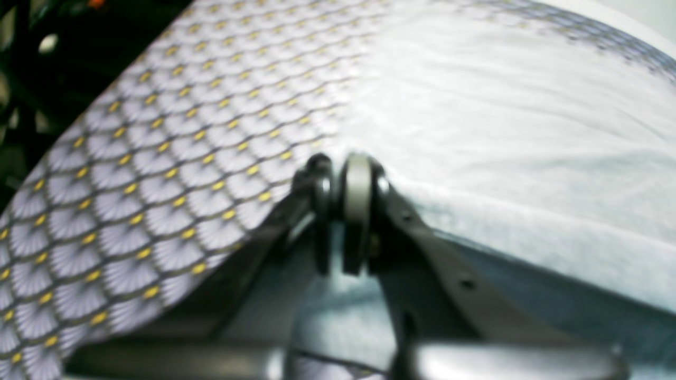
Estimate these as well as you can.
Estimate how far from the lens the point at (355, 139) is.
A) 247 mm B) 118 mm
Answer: A
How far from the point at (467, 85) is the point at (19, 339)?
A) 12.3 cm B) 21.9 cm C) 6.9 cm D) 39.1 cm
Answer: D
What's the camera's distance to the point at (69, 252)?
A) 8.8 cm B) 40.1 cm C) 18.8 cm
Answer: C
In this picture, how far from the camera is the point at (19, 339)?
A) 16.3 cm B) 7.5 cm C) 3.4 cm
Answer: A
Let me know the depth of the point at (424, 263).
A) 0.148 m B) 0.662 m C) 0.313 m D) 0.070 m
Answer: D
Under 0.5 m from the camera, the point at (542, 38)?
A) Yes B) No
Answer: A
